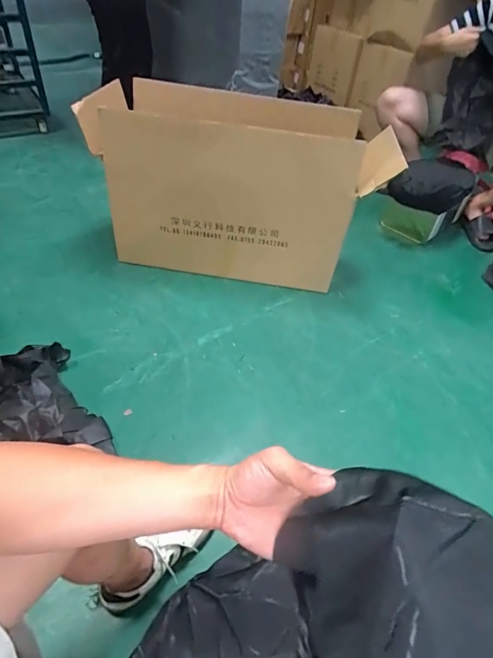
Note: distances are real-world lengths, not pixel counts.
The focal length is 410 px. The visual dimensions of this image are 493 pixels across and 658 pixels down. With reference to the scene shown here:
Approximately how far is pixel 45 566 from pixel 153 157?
3.603ft

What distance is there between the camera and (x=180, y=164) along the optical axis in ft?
3.957

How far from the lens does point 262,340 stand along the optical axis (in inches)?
50.34

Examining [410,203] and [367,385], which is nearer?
[367,385]

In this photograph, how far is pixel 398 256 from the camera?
1.638 metres

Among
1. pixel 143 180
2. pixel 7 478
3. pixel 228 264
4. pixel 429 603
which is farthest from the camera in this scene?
pixel 228 264

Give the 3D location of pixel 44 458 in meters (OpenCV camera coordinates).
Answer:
(-0.185, 0.118, 0.374)

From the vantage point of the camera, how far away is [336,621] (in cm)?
32.7

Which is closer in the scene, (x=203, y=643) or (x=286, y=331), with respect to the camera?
(x=203, y=643)

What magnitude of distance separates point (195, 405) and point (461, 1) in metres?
2.183

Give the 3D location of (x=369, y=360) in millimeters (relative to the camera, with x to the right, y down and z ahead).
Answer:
(382, 98, 1278)

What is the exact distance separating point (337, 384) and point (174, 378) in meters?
0.471

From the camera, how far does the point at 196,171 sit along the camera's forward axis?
1.214 meters

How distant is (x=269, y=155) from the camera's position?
3.896 ft

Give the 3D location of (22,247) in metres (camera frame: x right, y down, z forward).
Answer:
(-0.807, -0.295, 1.478)

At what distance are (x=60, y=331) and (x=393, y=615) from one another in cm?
119.5

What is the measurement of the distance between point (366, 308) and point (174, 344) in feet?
2.223

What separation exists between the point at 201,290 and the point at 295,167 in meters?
0.497

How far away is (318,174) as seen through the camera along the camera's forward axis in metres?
1.233

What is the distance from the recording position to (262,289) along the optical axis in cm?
144.6

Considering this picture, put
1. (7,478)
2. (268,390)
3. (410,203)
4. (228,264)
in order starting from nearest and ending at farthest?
1. (7,478)
2. (268,390)
3. (228,264)
4. (410,203)

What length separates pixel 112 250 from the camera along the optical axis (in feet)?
4.937

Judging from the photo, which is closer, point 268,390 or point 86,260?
point 268,390
